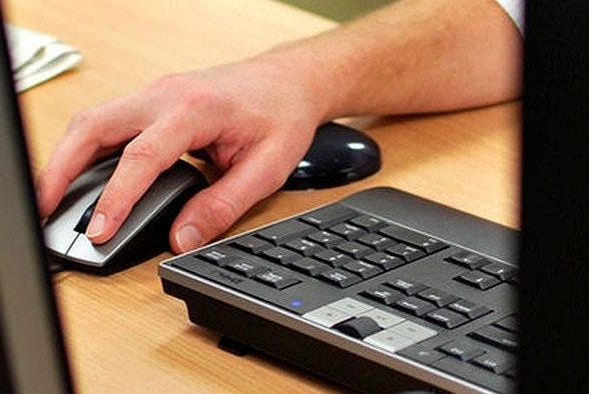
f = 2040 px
Prompt: What distance is the silver computer mouse seen at x=131, y=231 from the camera at? Tell me briefly.
Response: Estimated at 1054 mm.

Prompt: The point at x=92, y=166 to the silver computer mouse seen at x=131, y=231, how far? Tell me briefly.
Response: It comes to 77 mm.

Prompt: How far away from the viewer does the point at x=269, y=35 sit? Tell me briefly.
Response: 1405 mm, roughly.

Prompt: Say whether the point at x=26, y=169 sits closer to the lens than the point at x=92, y=166 does. Yes or no?
Response: yes

Prompt: How much distance separates the camera from the point at x=300, y=164? Tell me briefly.
Response: 1148 mm or so.

Prompt: How far is the point at x=300, y=164 away from the point at x=26, y=169? Tell me briefly.
Response: 530 mm or so.

